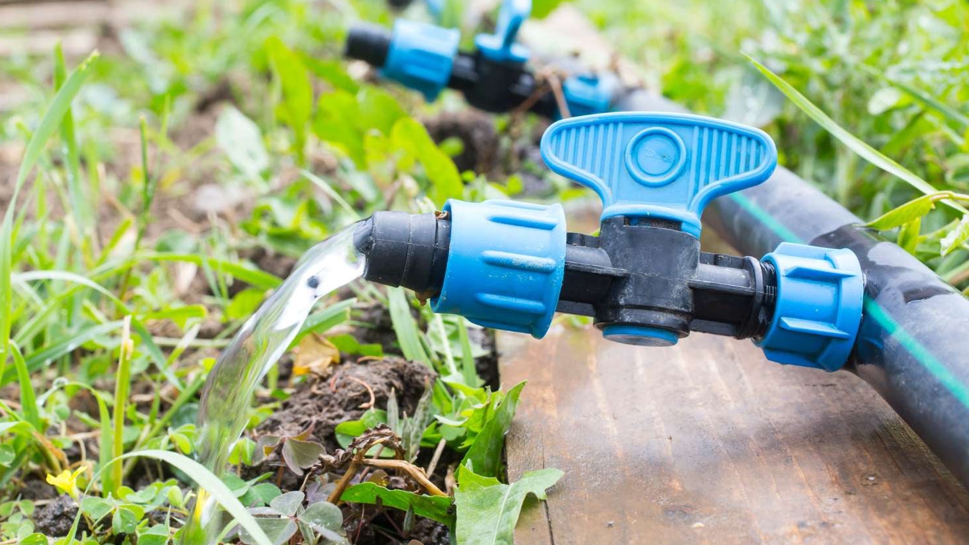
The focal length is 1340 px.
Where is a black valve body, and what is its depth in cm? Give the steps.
Pixel: (599, 274)
Edges: (354, 241), (774, 297)
Apparent span = √((774 − 354)² + (297 − 241)²) = 424 px
Physical span ≈ 8.0 cm
Distance = focal length × physical span / apparent span = 1340 × 8.0 / 424 = 25.3 cm
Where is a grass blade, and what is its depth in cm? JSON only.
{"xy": [8, 224], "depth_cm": 28.0}
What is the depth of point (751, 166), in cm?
25.5
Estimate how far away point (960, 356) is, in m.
0.233
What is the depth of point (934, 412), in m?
0.232
